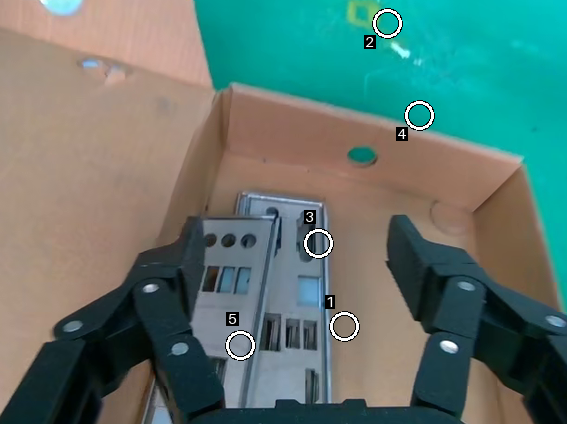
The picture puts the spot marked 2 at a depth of 372 millimeters.
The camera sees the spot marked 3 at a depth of 217 millimeters.
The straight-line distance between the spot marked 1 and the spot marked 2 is 290 millimeters.
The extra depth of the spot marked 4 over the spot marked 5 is 136 millimeters.
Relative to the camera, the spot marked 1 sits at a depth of 211 millimeters.
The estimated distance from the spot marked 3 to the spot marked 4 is 161 millimeters.
